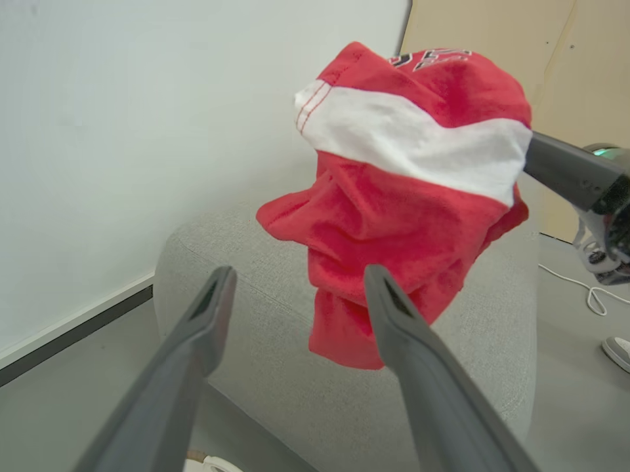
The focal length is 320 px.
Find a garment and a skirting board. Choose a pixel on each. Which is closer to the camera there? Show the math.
Garment: pixel (413, 120), depth ≈ 15.8 cm
Skirting board: pixel (71, 328), depth ≈ 65.3 cm
Comparison: 15.8 < 65.3
Closer to the camera: garment
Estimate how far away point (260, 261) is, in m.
0.450
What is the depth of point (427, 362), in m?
0.072
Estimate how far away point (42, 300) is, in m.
0.592
